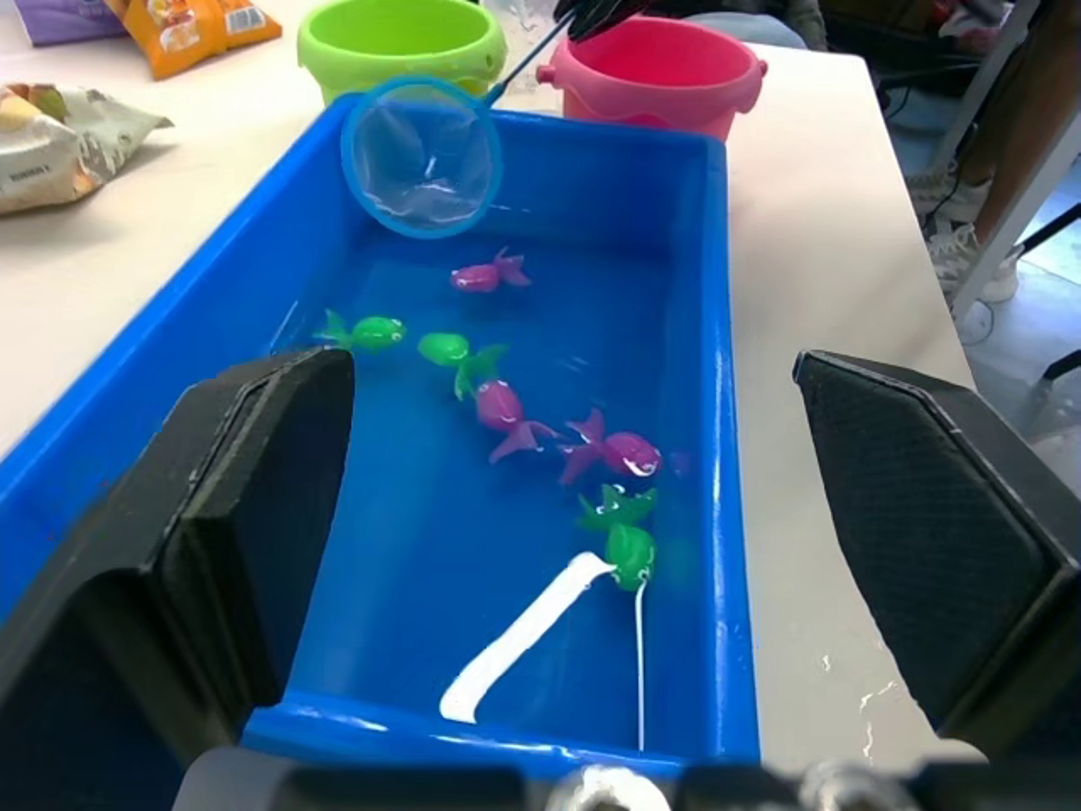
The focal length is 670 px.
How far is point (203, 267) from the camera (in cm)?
23.1
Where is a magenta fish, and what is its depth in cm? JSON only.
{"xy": [500, 413], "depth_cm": 25.5}
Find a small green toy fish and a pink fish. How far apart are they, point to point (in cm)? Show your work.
Small green toy fish: pixel (445, 347), depth ~ 28.3 cm
Pink fish: pixel (504, 269), depth ~ 32.9 cm
Difference across the image ~ 4.8 cm
Depth difference = 32.9 - 28.3 = 4.6 cm
Distance = sqrt(difference across the image**2 + depth difference**2) = sqrt(4.8**2 + 4.6**2) = 6.6 cm
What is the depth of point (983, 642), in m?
0.062
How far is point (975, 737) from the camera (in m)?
0.065
